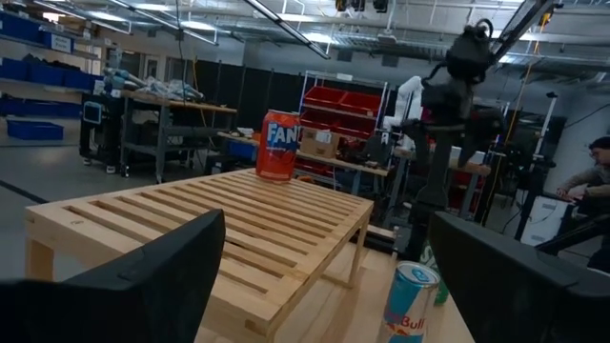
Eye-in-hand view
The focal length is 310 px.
The red can @ (278, 147) — how wide is it in reality? [cm]
6.6 centimeters

How long is it, the red can @ (278, 147)? [cm]
11.8 centimeters

Say the depth of the red can @ (278, 147). [cm]
52.3 centimeters

